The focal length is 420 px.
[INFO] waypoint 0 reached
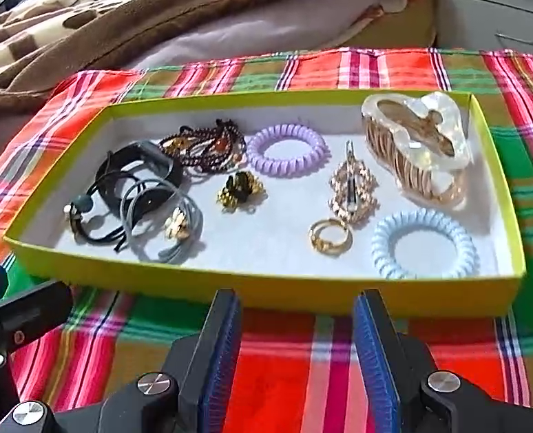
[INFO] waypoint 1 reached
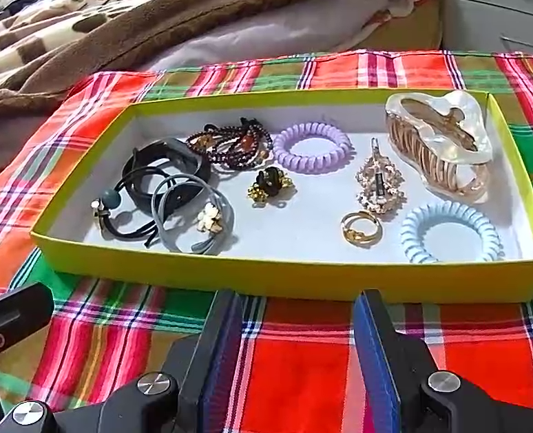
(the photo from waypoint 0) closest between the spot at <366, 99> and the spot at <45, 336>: The spot at <45, 336>
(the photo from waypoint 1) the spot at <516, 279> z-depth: 0.16 m
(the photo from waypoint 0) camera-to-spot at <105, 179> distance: 0.27 m
